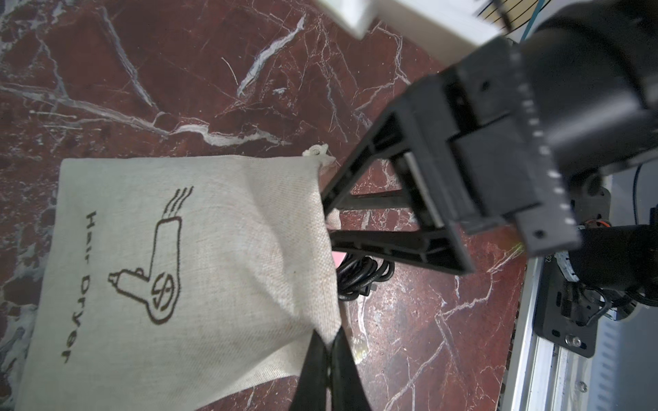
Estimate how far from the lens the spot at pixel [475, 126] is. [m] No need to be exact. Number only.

0.08

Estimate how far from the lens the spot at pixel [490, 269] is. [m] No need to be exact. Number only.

0.27

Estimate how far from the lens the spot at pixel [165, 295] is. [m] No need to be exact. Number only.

0.13

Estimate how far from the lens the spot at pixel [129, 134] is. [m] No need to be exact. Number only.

0.22

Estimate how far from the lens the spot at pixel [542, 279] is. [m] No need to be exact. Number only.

0.28

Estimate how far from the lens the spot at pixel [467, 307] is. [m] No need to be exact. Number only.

0.26

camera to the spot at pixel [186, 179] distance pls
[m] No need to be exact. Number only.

0.16

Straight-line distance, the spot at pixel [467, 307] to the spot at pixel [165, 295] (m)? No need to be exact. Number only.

0.28

